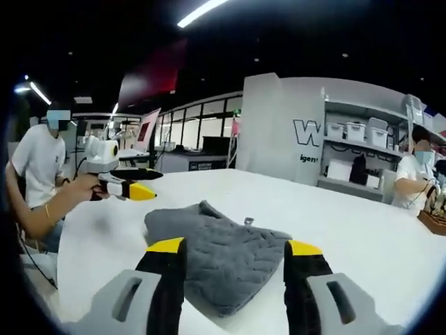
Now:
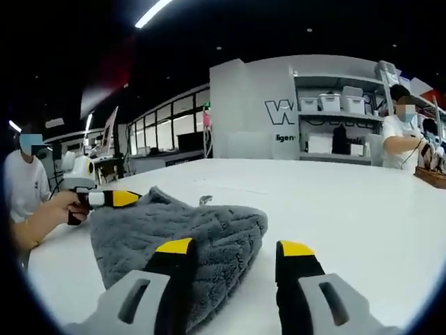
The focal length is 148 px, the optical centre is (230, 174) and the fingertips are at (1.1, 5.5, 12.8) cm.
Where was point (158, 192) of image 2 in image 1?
[208, 206]
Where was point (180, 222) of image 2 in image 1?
[231, 236]
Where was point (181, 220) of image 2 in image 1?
[231, 235]
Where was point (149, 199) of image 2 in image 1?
[199, 211]
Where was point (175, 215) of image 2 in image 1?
[225, 229]
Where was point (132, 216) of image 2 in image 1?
[191, 225]
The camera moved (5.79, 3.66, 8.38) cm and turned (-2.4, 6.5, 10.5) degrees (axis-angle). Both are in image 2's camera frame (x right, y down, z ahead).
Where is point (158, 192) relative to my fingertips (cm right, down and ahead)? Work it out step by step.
In image 1: (208, 206)
Lens distortion: too large to triangulate
Depth ≈ 24.4 cm
Right of the camera ≈ -13.0 cm
Down from the camera ≈ 3.2 cm
From the fingertips = (right, down, depth) − fingertips = (-13.0, 3.2, 24.4) − (1.1, 5.5, 12.8) = (-14.1, -2.3, 11.6) cm
Between the fingers? no
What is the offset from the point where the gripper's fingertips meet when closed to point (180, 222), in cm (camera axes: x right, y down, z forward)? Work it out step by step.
In image 1: (231, 236)
Lens distortion: too large to triangulate
Depth ≈ 17.8 cm
Right of the camera ≈ -6.5 cm
Down from the camera ≈ 6.4 cm
From the fingertips = (right, down, depth) − fingertips = (-6.5, 6.4, 17.8) − (1.1, 5.5, 12.8) = (-7.6, 0.9, 5.0) cm
Between the fingers? no
